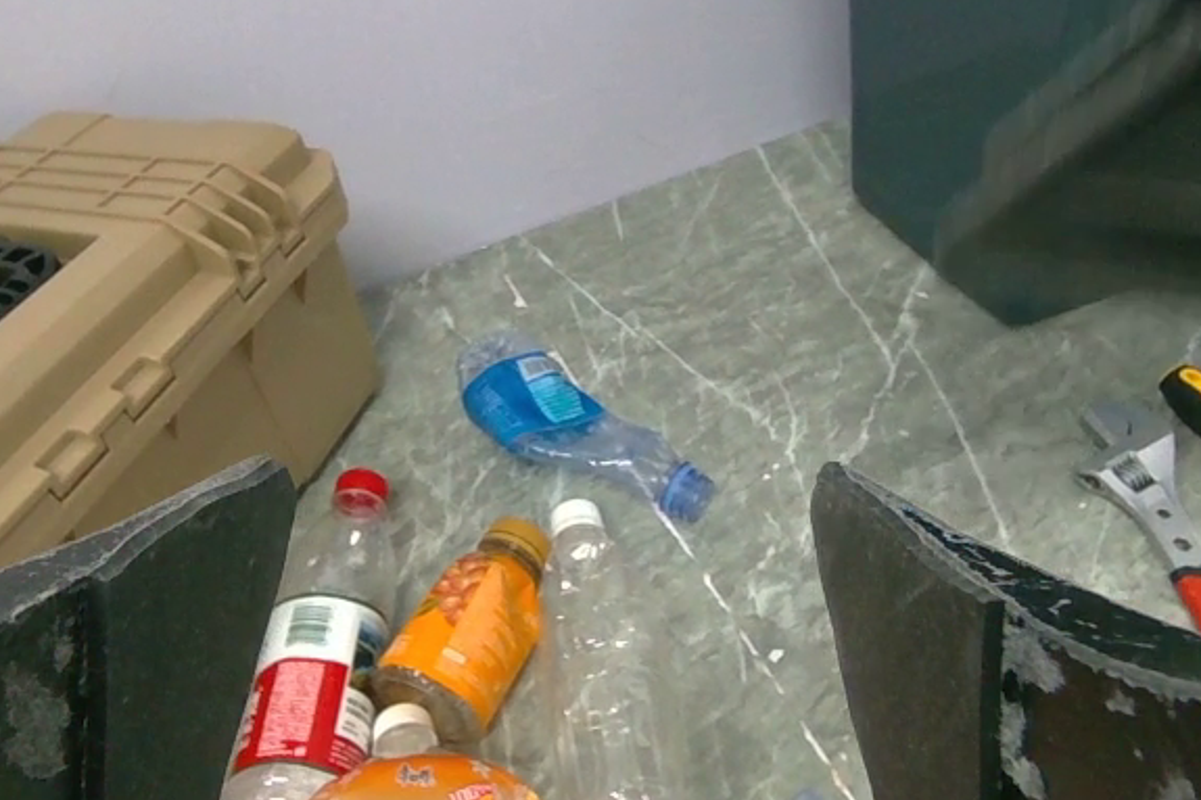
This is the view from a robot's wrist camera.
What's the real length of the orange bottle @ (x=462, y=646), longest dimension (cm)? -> 11.6 centimetres.
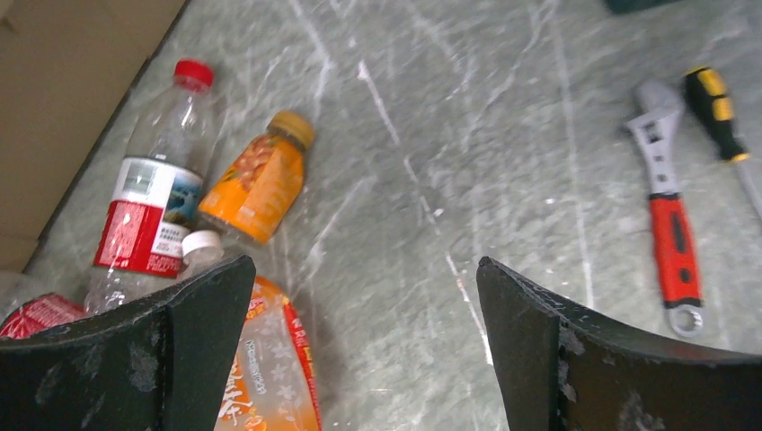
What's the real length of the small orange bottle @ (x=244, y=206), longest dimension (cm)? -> 11.8 centimetres.
